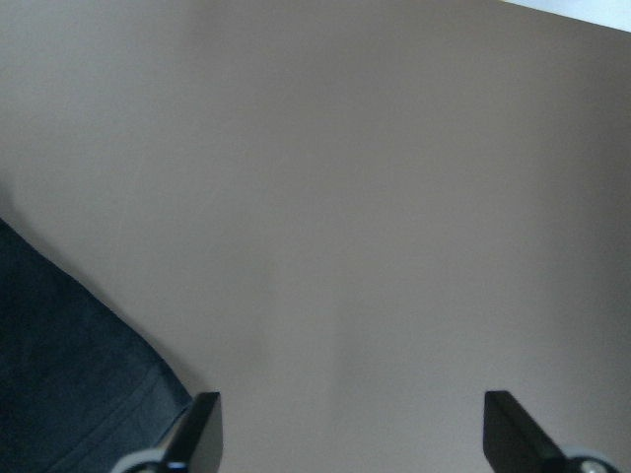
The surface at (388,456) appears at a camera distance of 215 millimeters.
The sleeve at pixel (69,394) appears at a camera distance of 199 millimeters.
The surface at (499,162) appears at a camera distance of 293 millimeters.
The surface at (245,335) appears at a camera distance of 224 millimeters.
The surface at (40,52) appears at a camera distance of 272 millimeters.
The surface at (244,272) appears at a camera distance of 237 millimeters.
